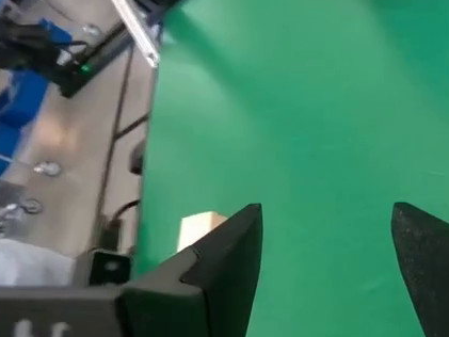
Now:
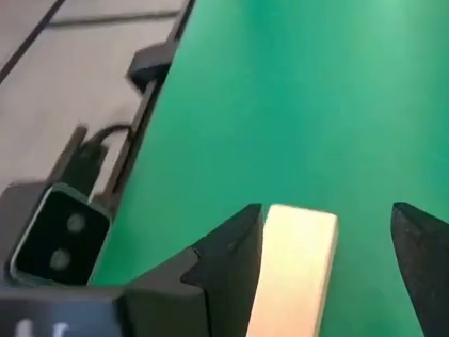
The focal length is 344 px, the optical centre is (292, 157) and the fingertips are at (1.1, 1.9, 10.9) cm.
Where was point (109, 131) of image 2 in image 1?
[123, 209]
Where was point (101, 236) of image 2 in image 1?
[130, 268]
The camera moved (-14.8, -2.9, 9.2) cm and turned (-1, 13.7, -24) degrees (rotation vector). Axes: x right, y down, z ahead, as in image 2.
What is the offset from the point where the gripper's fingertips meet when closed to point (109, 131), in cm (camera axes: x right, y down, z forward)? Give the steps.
Same point in image 1: (123, 209)
Lens distortion: small
With the camera's turn undone = (123, 209) rotated by (1, -13.7, 24) degrees = (0, 107)
Disparity in x = 0 - 109 = -109 px
Pixels from centre = 0 - 292 = -292 px
Depth = (focal length * move right - pixels from centre * move ahead) / disparity = (344 * (-14.8) - (-292) * 9.2) / (-109) = (-5091.2 - (-2686.4)) / (-109) = -2404.8 / (-109) = 22.1 cm
Right of the camera = (x - centre x) * depth / focal length = (109 - 292) * 22.1 / 344 = -11.8 cm
Down from the camera = (y - centre y) * depth / focal length = (131 - 157) * 22.1 / 344 = -1.7 cm
From the fingertips = (right, down, depth) - fingertips = (-11.8, -1.7, 22.1) - (1.1, 1.9, 10.9) = (-12.9, -3.6, 11.2) cm
Would the fingertips close on that exact spot? no
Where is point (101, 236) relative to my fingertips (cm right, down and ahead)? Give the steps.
Same point in image 1: (130, 268)
Lens distortion: small
With the camera's turn undone = (130, 268) rotated by (1, -13.7, 24) degrees = (-21, 173)
Disparity in x = -21 - 101 = -122 px
Pixels from centre = -21 - 292 = -313 px
Depth = (focal length * move right - pixels from centre * move ahead) / disparity = (344 * (-14.8) - (-313) * 9.2) / (-122) = (-5091.2 - (-2879.6)) / (-122) = -2211.6 / (-122) = 18.1 cm
Right of the camera = (x - centre x) * depth / focal length = (101 - 292) * 18.1 / 344 = -10.0 cm
Down from the camera = (y - centre y) * depth / focal length = (236 - 157) * 18.1 / 344 = 4.2 cm
From the fingertips = (right, down, depth) - fingertips = (-10.0, 4.2, 18.1) - (1.1, 1.9, 10.9) = (-11.1, 2.3, 7.2) cm
Would the fingertips close on that exact spot? no
